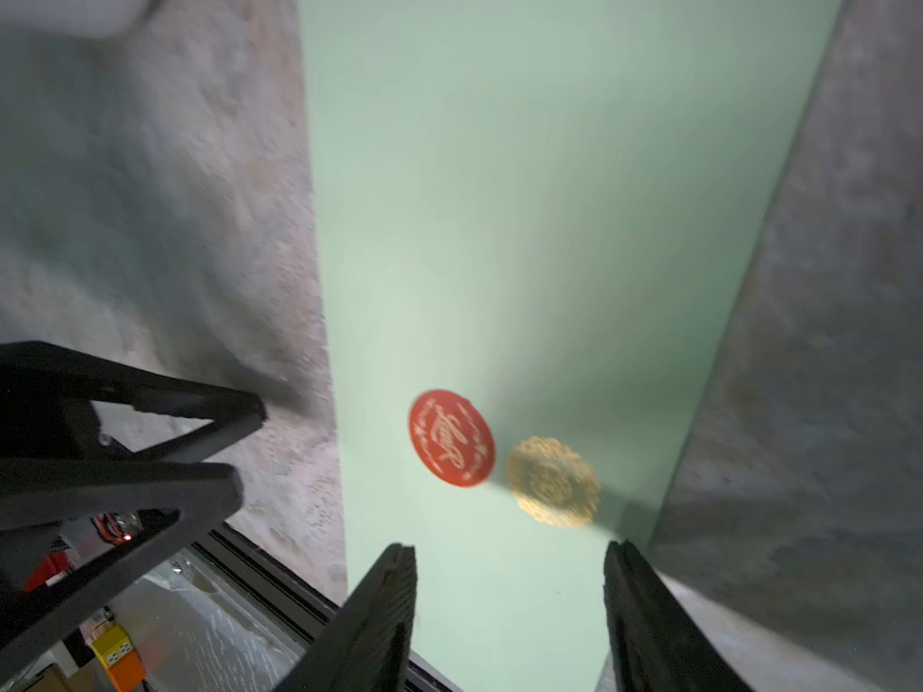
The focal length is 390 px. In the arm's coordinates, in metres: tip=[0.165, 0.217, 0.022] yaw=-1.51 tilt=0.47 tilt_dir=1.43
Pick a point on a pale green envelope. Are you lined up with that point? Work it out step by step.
Pale green envelope: pixel (551, 147)
Where the gripper would land: (537, 504)
Error right in the image ≈ 0.000 m
Error up in the image ≈ 0.087 m
Image right, in the arm's axes = (cos(yaw), sin(yaw)) = (cos(-1.51), sin(-1.51)) = (0.061, -0.998)
Image up, in the arm's axes = (-sin(yaw), cos(yaw)) = (0.998, 0.061)
Move = error right * image right + error up * image up = 0.000 * (0.061, -0.998) + 0.087 * (0.998, 0.061) = (0.087, 0.005) m
Target = tip + move = (0.165, 0.217) + (0.087, 0.005) = (0.252, 0.222) m
Distance to move = sqrt(0.087^2 + 0.005^2) = 0.087 m
Lined up (within 0.02 m)? 0.087 >= 0.02, so no
